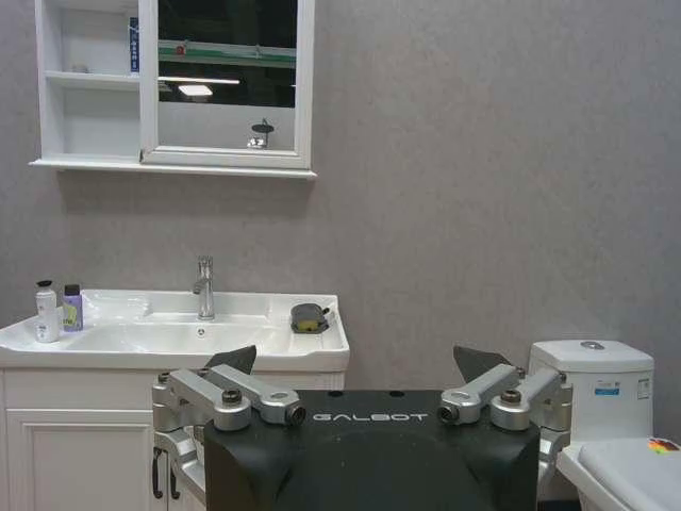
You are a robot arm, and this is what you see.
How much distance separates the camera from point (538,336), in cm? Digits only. 144.0
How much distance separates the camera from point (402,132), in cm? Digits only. 133.0
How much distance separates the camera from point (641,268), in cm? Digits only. 143.7
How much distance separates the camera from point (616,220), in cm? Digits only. 141.2
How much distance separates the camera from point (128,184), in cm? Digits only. 128.4
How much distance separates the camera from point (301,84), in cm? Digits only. 118.3
